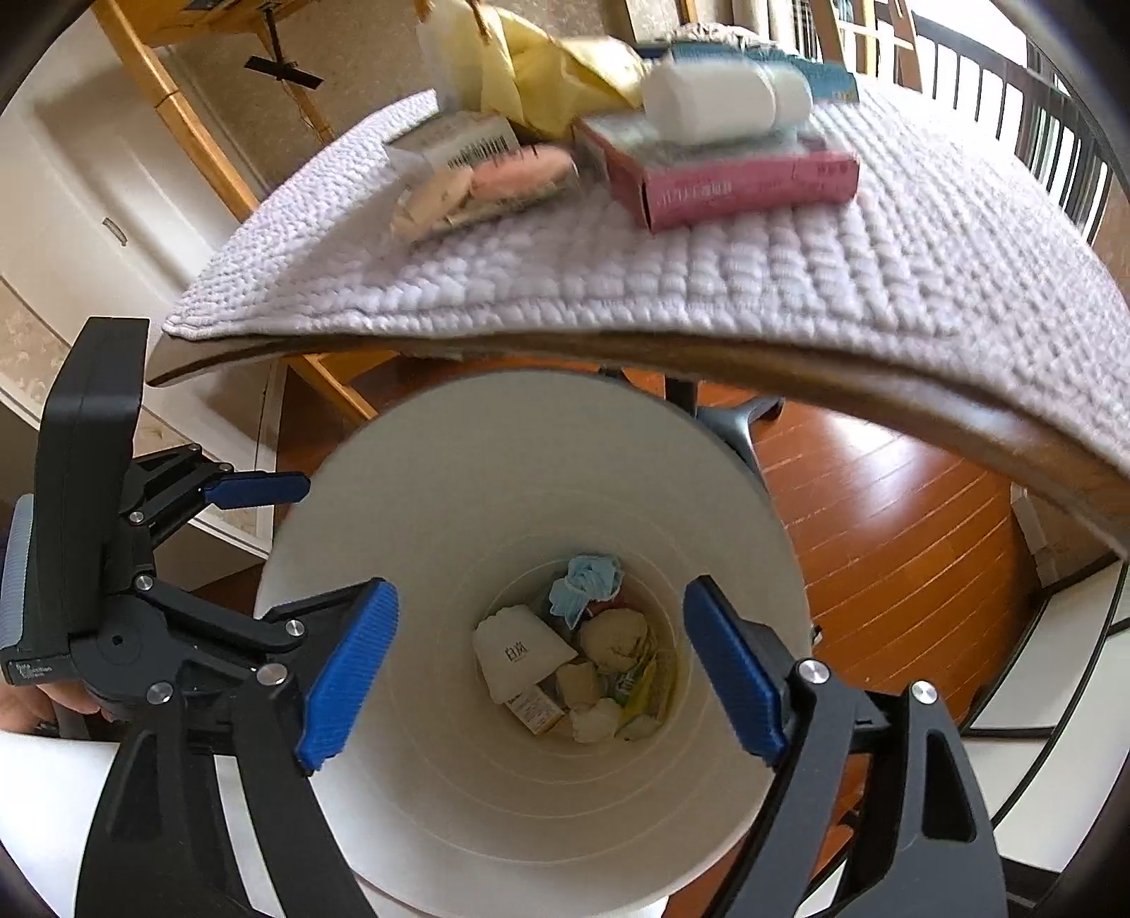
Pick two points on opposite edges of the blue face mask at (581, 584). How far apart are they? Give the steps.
Physical size ≈ 4.2 cm
Edges: (565, 572), (604, 602)
Size in pixels = √((604 - 565)² + (602 - 572)²) = 49 px
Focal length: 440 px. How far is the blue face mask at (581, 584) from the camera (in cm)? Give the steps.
Depth = focal length × physical size / size in pixels = 440 × 4.2 / 49 = 37.7 cm
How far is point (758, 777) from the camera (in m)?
0.12
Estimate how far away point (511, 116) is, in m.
0.13
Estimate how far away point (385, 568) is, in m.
0.28
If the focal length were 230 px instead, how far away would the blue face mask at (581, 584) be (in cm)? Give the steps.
Depth = focal length × physical size / size in pixels = 230 × 4.2 / 49 = 19.7 cm
